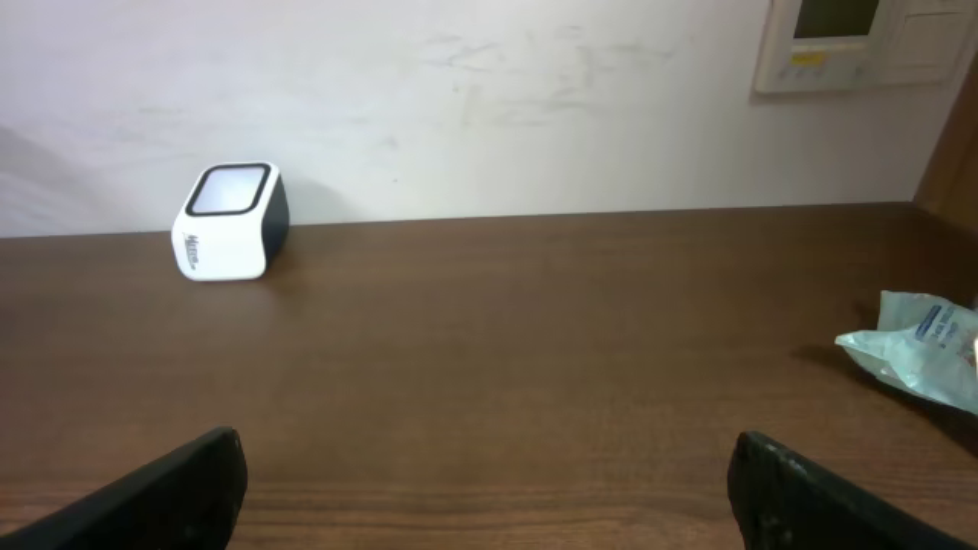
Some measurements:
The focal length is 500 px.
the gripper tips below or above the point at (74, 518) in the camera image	above
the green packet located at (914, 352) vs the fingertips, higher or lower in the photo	higher
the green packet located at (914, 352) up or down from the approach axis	down
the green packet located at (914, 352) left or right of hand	right
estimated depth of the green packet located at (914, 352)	12.8 inches
